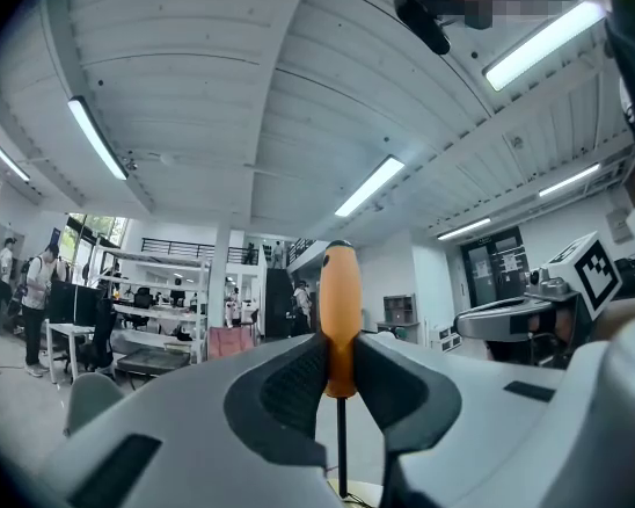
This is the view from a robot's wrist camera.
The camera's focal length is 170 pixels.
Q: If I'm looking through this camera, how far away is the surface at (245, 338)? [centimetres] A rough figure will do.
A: 267 cm.
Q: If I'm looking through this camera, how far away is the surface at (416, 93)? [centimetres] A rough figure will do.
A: 106 cm.
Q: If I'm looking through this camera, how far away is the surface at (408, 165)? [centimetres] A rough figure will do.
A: 198 cm.
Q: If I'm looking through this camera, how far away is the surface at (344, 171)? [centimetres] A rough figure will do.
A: 220 cm.
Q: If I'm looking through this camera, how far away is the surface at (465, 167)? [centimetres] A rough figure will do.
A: 182 cm.
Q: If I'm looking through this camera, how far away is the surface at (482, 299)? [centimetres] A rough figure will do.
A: 372 cm.
